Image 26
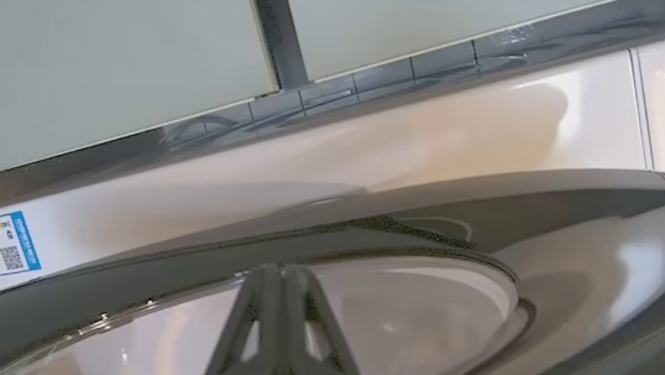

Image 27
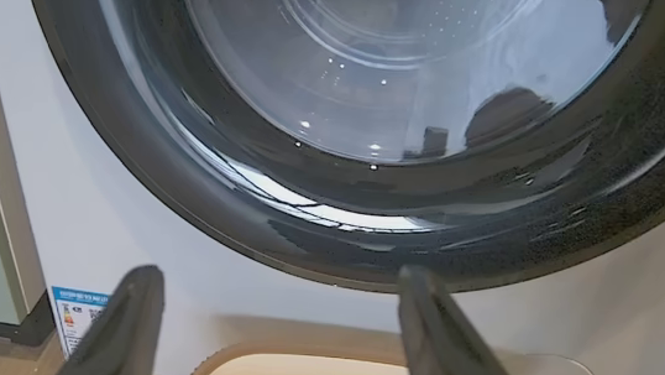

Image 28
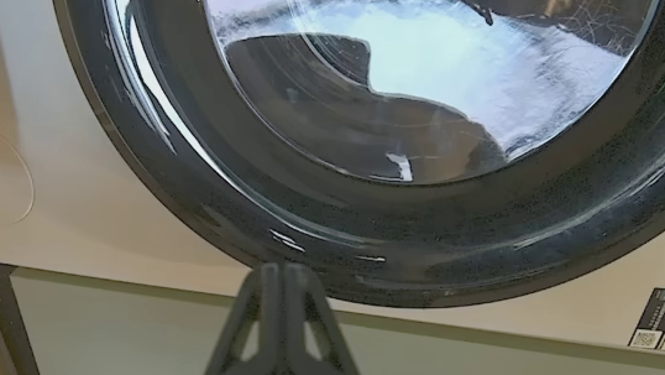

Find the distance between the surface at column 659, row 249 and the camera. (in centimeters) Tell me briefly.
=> The depth is 47.1 centimeters.
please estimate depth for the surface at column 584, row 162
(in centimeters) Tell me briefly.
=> The surface at column 584, row 162 sits about 43.7 centimeters away.
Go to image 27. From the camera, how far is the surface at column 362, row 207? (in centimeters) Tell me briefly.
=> Around 44.9 centimeters.
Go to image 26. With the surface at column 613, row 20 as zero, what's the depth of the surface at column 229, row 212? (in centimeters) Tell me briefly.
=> Estimated 10.6 centimeters.
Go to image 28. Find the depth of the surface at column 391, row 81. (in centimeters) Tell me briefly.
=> Looks like 45.2 centimeters.
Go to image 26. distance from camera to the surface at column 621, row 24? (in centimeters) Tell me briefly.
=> Depth: 42.8 centimeters.
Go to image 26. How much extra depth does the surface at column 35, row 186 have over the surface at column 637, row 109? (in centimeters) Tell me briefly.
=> That's about 18.9 centimeters.
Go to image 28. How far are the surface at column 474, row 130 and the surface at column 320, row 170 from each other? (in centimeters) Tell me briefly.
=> About 11.6 centimeters apart.
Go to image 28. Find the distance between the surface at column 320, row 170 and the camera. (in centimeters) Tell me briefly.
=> Looks like 46.2 centimeters.
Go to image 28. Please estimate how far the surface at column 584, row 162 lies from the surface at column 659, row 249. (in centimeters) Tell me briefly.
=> I'd say 10.1 centimeters.
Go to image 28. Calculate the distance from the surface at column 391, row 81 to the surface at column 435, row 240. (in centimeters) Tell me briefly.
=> Around 12.3 centimeters, point to point.
